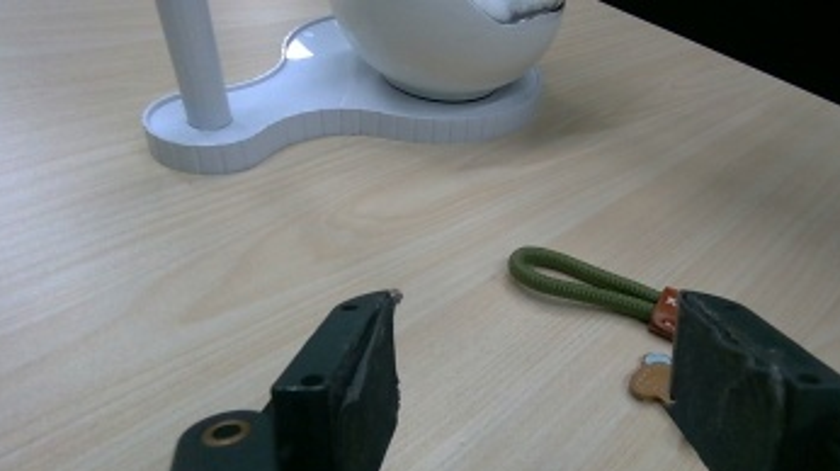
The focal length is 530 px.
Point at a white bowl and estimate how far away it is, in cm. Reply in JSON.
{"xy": [445, 52], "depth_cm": 26.5}
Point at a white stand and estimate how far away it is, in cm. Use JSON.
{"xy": [214, 127], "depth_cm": 25.2}
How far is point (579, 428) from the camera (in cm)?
18.4
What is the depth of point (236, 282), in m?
0.204
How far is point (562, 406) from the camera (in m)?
0.189
